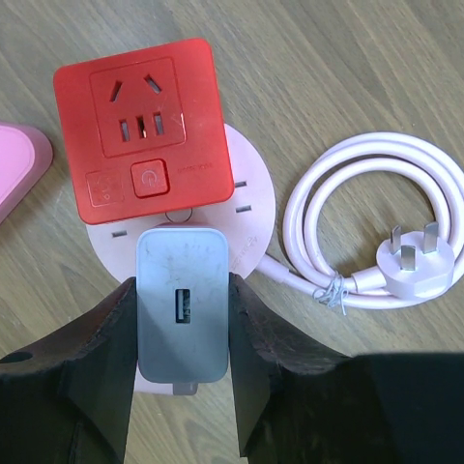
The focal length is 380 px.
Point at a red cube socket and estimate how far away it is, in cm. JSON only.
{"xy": [141, 111], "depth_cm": 13.7}
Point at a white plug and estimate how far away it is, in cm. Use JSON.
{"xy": [416, 260], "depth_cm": 19.3}
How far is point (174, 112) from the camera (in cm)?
13.6
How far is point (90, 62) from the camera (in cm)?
13.6
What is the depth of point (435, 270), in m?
0.187
